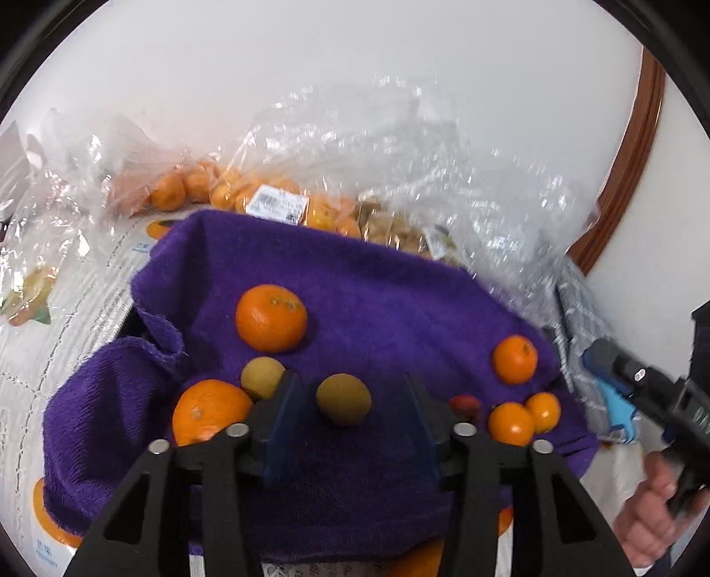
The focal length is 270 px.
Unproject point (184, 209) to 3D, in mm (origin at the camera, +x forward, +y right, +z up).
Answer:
(245, -181, 108)

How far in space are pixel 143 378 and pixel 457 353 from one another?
8.39 inches

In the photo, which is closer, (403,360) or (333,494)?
(333,494)

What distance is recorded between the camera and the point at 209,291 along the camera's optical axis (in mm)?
170

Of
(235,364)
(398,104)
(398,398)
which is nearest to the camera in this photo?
(235,364)

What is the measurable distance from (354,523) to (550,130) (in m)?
0.585

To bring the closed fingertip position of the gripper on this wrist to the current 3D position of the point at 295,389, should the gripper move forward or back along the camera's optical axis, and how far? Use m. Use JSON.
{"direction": "back", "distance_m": 0.028}

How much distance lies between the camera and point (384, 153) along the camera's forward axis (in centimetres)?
28.7

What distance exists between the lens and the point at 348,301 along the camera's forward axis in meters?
0.215

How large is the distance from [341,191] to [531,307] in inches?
9.67

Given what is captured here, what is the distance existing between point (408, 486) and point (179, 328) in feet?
0.497

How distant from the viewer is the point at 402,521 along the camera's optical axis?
0.265ft

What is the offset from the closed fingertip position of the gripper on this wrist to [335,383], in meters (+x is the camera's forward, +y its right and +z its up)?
(0.003, -0.007, -0.003)

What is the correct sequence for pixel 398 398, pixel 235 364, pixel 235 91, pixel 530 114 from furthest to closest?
pixel 530 114 → pixel 235 91 → pixel 398 398 → pixel 235 364

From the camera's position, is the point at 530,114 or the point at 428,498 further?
the point at 530,114

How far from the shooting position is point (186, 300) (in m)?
0.145

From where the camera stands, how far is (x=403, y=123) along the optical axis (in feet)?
0.903

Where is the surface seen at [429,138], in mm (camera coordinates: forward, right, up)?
(288, 100, 215)

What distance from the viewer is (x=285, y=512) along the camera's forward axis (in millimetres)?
95

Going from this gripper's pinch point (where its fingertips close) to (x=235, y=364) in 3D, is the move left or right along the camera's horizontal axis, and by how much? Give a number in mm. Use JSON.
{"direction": "left", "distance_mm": 65}

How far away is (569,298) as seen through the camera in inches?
11.58

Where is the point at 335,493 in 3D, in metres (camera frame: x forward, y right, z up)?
(0.110, -0.007, -0.089)

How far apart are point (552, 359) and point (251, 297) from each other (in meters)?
0.264

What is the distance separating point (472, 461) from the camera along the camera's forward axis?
62mm

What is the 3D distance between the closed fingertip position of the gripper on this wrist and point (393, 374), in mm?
56

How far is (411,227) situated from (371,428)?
21.0 centimetres
